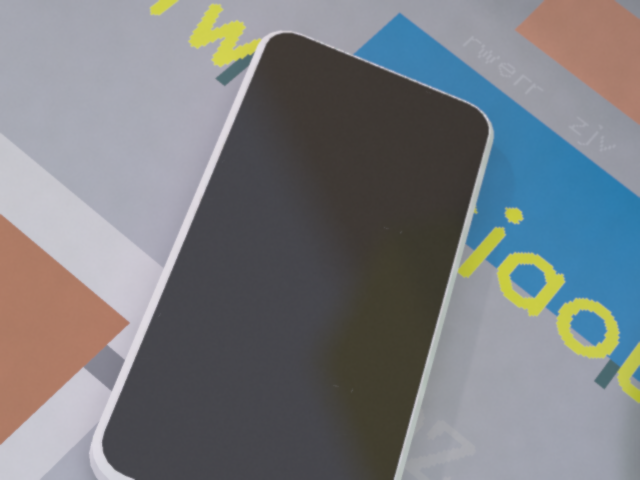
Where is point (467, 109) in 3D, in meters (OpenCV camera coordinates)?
(0.043, -0.038, 0.421)

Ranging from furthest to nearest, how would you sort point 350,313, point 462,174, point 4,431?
point 462,174, point 350,313, point 4,431

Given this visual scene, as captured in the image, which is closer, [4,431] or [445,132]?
[4,431]

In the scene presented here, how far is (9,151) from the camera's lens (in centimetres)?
38.2

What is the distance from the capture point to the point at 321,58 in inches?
16.41

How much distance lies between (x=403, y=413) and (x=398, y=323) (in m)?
0.026

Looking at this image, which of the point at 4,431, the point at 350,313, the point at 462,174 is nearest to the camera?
the point at 4,431

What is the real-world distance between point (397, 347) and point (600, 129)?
114mm

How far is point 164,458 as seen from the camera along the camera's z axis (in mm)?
339

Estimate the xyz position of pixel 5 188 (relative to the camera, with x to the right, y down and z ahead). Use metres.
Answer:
(-0.081, -0.013, 0.376)

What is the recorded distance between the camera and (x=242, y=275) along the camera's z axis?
0.371m

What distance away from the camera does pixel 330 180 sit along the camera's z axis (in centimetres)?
39.5

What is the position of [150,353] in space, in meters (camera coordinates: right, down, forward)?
(-0.041, 0.027, 0.353)

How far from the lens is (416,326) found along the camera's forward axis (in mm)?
377

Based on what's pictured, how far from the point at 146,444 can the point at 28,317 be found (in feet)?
0.151

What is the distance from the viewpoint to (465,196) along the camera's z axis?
40.4cm

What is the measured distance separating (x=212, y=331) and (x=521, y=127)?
127mm

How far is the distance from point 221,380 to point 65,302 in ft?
0.146

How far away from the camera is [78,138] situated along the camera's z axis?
390mm

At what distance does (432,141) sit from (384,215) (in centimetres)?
3.1

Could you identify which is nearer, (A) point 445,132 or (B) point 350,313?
(B) point 350,313

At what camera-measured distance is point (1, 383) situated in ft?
1.139
